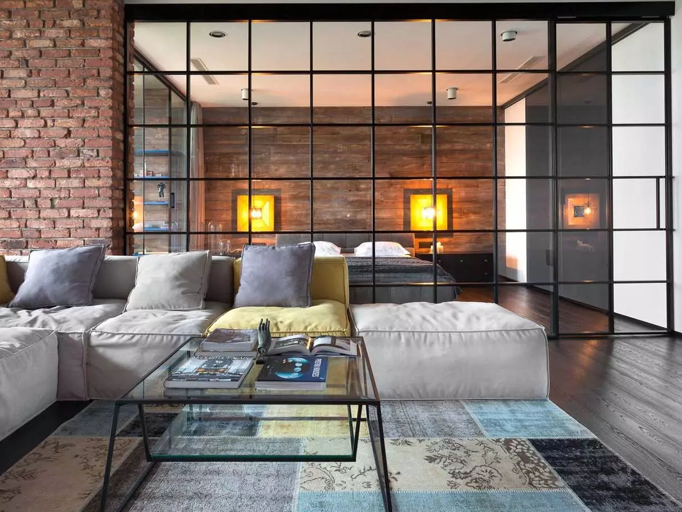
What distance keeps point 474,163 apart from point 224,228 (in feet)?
7.08

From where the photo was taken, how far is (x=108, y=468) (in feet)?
4.78

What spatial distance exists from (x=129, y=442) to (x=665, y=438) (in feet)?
7.45

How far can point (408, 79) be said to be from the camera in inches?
170

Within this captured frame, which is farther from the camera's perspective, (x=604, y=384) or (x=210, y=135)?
(x=210, y=135)

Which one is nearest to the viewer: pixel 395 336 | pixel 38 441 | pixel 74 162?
pixel 38 441

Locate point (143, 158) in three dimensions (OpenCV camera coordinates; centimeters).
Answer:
(-169, -82, 436)

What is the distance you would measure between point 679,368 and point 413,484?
2515 mm

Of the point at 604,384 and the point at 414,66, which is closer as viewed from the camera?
the point at 604,384

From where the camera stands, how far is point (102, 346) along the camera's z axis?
2637mm

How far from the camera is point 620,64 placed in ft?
14.5

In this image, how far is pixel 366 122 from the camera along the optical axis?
4.30 meters

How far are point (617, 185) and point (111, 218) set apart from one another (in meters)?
4.21

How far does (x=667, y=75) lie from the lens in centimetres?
441

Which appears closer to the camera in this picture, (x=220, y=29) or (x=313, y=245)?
(x=313, y=245)

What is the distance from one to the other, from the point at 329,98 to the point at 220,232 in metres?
1.44

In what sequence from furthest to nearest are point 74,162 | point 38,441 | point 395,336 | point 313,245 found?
point 74,162
point 313,245
point 395,336
point 38,441

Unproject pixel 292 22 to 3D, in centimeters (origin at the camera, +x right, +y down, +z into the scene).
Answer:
(-40, -191, 426)

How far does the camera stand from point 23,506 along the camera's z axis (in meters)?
1.62

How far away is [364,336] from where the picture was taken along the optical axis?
2.68m

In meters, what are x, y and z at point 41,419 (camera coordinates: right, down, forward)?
(-1.42, 0.77, 2.40)

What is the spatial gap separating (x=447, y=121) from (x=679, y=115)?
1.89 meters

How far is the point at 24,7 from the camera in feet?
13.1
